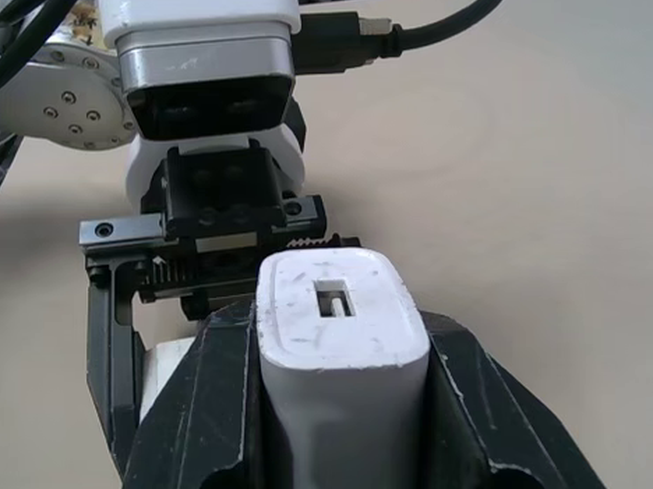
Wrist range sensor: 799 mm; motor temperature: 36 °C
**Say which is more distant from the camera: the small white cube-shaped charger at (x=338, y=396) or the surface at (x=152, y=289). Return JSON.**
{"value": "surface at (x=152, y=289)"}

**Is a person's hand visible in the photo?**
No, there isn't one.

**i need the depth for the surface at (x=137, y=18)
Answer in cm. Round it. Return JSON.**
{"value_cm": 12}

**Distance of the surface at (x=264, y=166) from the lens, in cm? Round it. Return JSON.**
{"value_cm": 18}

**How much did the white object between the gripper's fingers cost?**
I can't tell its price from the photo.

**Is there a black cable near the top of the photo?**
Yes, there is.

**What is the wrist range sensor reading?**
The wrist range sensor reads 799 mm.

